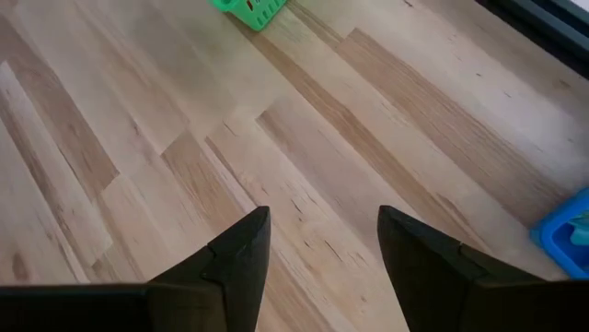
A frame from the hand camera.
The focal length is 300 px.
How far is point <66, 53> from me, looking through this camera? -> About 32.9 cm.
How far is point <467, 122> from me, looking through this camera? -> About 21.2 cm.
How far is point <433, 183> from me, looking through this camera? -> About 21.3 cm.
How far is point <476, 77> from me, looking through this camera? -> About 21.4 cm.
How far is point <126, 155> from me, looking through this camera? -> About 28.8 cm.
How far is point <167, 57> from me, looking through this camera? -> About 29.1 cm.
